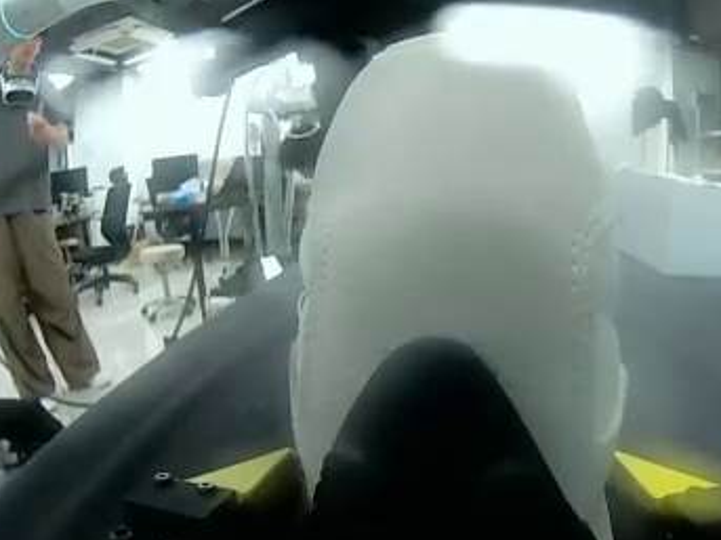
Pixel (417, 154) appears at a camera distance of 0.078 m.
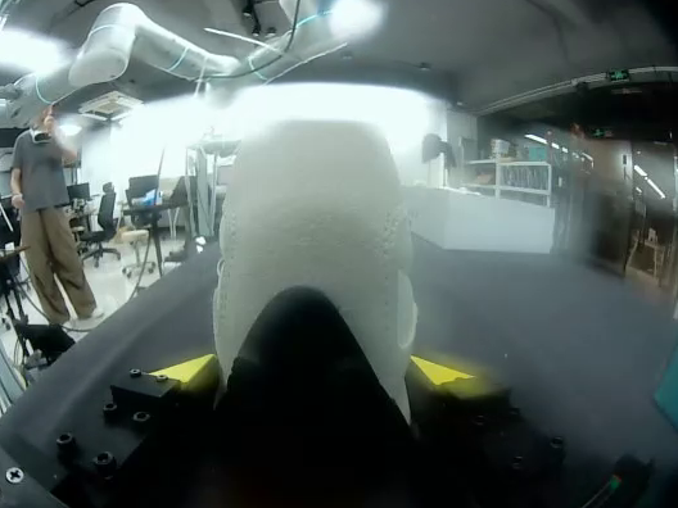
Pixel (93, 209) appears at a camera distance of 3.077 m.
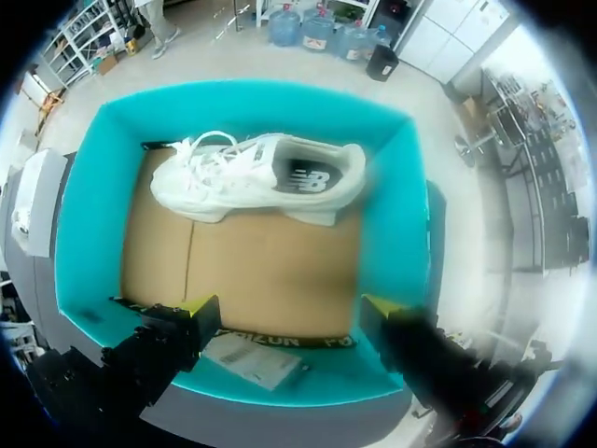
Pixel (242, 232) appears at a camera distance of 0.276 m.
